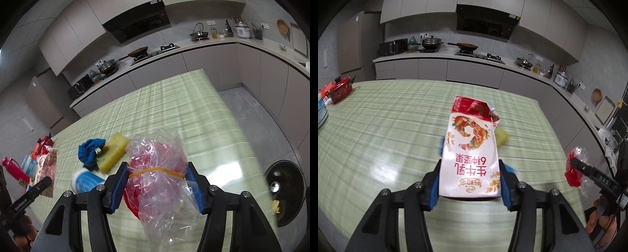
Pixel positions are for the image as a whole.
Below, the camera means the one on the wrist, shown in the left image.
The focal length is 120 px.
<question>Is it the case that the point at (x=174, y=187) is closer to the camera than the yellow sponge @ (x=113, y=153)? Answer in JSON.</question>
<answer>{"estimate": true}</answer>
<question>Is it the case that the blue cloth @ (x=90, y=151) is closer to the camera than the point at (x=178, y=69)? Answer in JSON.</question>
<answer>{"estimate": true}</answer>
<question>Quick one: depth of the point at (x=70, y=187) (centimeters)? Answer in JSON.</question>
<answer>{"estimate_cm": 27.5}</answer>
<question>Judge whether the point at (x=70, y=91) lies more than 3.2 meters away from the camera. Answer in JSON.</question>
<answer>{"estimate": false}</answer>
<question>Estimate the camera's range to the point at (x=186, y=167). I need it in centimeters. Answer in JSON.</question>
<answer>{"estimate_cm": 10.8}</answer>
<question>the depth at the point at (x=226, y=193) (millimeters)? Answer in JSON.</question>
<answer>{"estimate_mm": 68}</answer>
